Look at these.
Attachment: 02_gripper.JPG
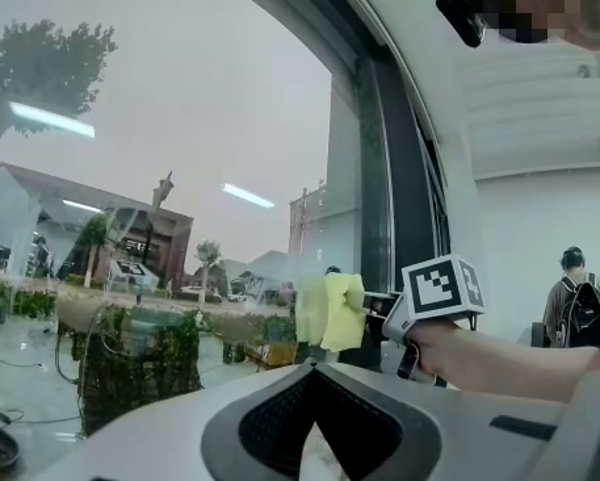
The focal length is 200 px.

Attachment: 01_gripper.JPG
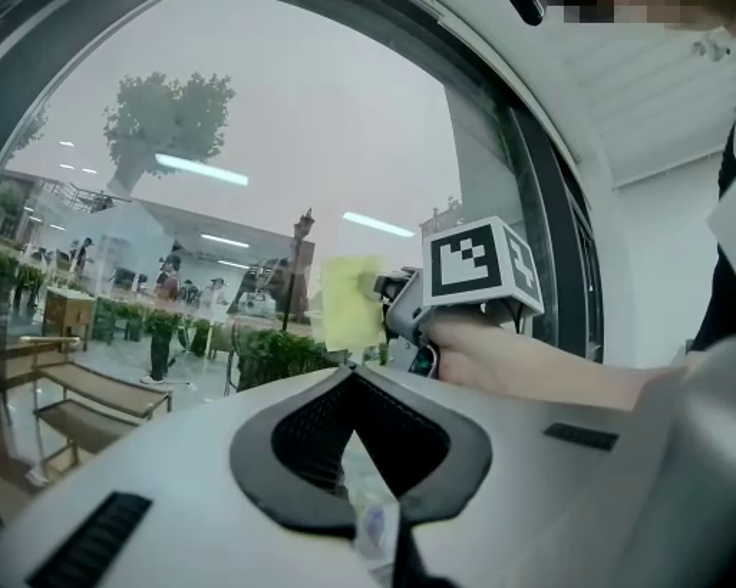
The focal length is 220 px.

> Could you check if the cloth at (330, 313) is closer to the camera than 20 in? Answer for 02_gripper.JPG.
yes
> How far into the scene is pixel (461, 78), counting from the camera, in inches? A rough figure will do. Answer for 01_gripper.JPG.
The camera is 33 in from pixel (461, 78).
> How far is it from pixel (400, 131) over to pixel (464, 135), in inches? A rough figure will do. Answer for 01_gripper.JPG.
Roughly 17 in.
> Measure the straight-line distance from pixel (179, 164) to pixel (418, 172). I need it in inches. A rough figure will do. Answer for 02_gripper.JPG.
I'd say 27 in.
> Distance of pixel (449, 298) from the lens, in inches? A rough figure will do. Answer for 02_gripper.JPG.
I'd estimate 6 in.
